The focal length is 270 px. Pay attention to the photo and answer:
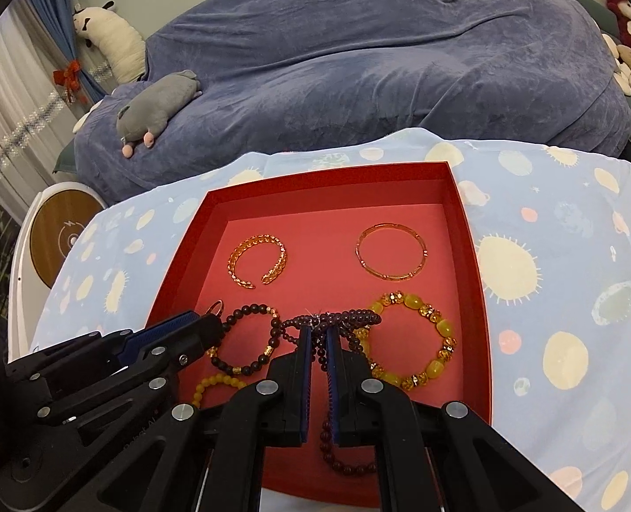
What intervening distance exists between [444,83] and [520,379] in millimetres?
713

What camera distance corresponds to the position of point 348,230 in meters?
0.248

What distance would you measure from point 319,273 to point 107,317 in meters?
0.294

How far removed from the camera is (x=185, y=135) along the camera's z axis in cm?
77.9

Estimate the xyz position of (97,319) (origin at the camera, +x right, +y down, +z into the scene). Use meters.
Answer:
(-0.305, 0.085, 0.285)

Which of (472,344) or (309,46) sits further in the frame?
(309,46)

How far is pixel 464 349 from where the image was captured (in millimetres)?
153

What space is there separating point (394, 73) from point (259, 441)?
794 mm

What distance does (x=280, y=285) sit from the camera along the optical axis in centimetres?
23.3

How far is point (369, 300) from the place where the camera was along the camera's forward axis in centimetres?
20.2

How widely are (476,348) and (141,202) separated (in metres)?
0.546

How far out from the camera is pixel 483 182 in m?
0.239

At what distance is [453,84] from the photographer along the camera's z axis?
0.545 metres

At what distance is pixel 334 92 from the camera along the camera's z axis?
2.089ft

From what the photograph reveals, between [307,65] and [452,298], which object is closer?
[452,298]

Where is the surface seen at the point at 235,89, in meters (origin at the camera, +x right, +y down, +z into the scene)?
(-0.307, -0.639, 0.875)

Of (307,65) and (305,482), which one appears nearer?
(305,482)
